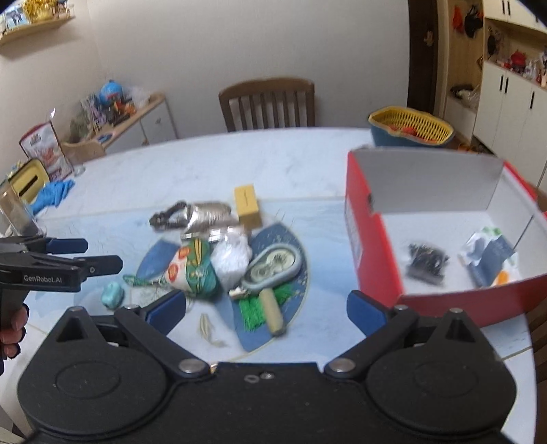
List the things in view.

A table, a wooden chair, a red box, a basket, a pile of small items, cabinets, shelves and black gripper parts.

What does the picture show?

A white table in a kitchen-like room holds a pile of small items and a red box with a white interior, with black gripper parts in the foreground.

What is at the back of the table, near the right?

A blue and yellow basket

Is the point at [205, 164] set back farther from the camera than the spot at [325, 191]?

Yes

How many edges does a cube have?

Twelve

